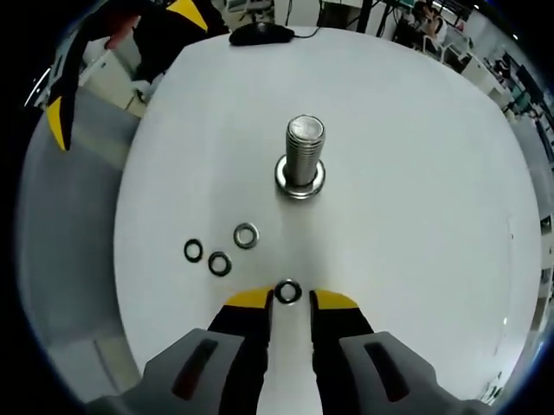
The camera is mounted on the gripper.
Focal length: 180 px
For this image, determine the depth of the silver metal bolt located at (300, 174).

Estimated at 10.8 cm.

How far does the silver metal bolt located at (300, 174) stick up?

I'd say 6.8 cm.

